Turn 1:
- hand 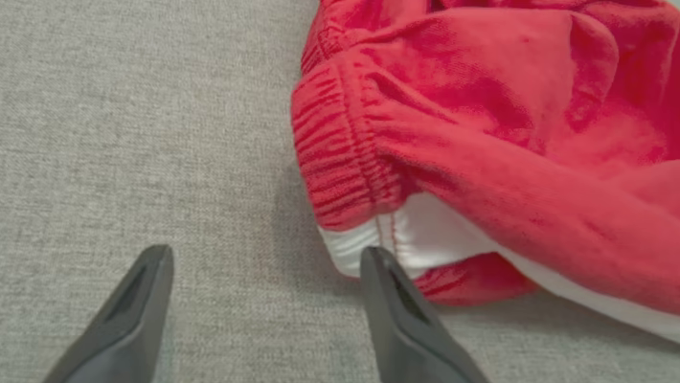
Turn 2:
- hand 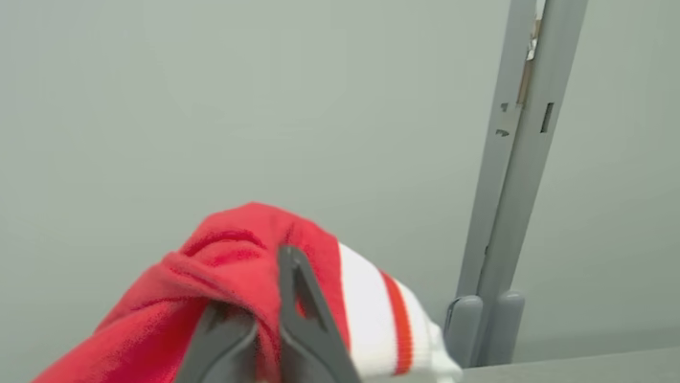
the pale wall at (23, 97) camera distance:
43.3 cm
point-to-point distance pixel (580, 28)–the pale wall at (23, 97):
57.3 cm
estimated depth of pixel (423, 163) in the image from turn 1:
11.0 cm
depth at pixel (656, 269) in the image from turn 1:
13.5 cm
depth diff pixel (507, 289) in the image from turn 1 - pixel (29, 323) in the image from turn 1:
4.3 cm
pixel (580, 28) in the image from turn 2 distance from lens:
53.8 cm
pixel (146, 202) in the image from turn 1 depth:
13.0 cm
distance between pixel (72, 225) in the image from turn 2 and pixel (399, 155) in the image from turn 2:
38.2 cm
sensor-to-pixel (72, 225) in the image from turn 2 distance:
49.4 cm
